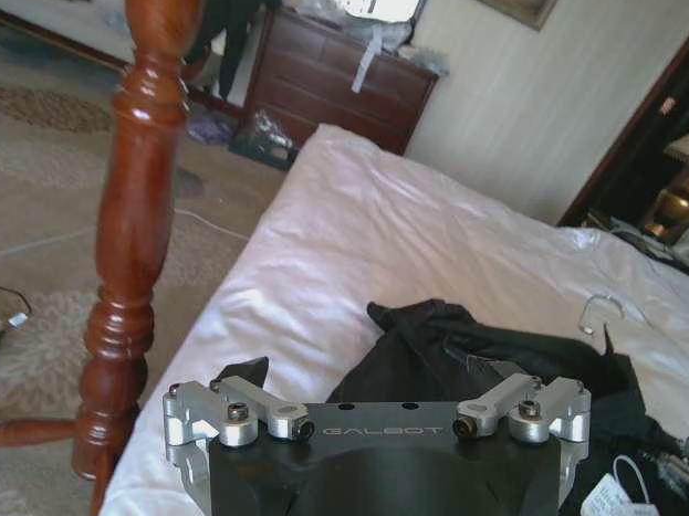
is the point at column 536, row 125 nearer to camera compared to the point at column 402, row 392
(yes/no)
no
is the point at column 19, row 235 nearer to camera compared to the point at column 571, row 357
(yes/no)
no
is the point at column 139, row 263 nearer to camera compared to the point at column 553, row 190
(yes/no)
yes
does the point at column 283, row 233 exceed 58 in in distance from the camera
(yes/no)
no
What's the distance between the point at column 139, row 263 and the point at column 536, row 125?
139.6 in
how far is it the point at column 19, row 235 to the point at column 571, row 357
66.2 in
